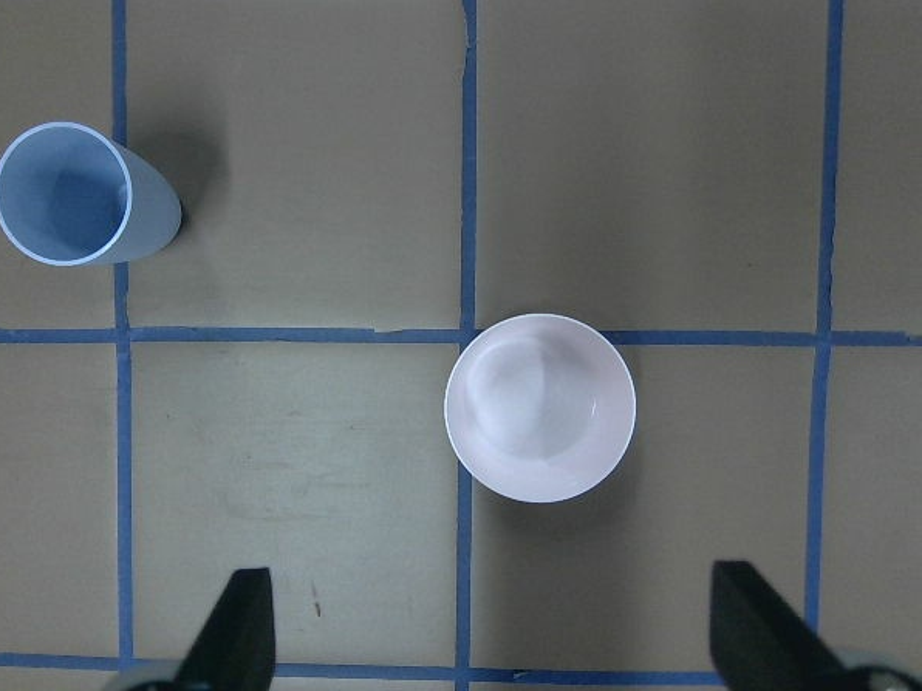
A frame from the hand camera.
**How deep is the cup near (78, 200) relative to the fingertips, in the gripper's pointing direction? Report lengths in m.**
Still 0.321 m.

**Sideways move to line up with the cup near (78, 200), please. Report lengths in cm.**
Maybe 24.6 cm left.

